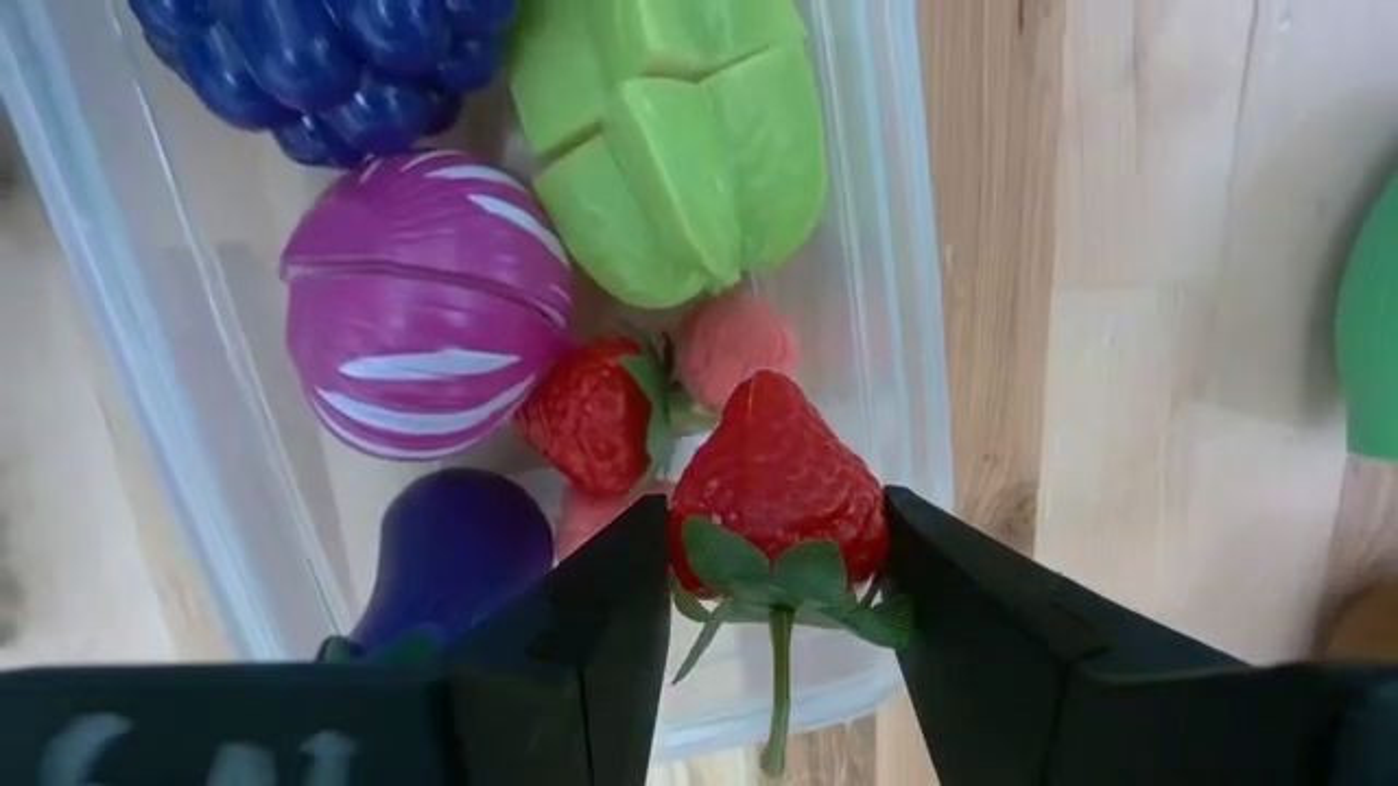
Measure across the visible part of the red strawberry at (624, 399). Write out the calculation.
Real size ~ 2.8 cm
Edges: (558, 467), (661, 363)
Size in the image = sqrt((661 - 558)**2 + (467 - 363)**2) = 146 px
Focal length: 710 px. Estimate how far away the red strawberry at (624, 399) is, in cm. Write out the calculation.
Depth = focal length * real size / size in the image = 710 * 2.8 / 146 = 13.6 cm
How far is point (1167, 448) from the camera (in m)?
0.183
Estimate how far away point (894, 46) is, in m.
0.151
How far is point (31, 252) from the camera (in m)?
0.145
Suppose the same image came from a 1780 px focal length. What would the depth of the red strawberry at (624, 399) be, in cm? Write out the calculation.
Depth = focal length * real size / size in the image = 1780 * 2.8 / 146 = 34.1 cm
